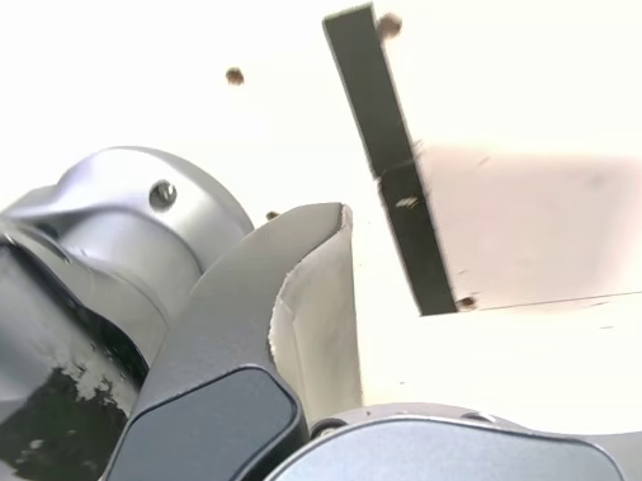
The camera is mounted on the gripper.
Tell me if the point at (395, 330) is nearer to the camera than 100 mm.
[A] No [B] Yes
[A]
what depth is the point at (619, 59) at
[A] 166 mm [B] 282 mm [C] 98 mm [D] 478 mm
[A]
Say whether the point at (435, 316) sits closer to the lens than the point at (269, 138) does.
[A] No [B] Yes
[A]
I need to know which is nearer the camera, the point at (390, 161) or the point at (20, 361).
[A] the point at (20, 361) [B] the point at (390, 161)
[A]
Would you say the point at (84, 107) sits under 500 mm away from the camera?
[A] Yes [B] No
[A]
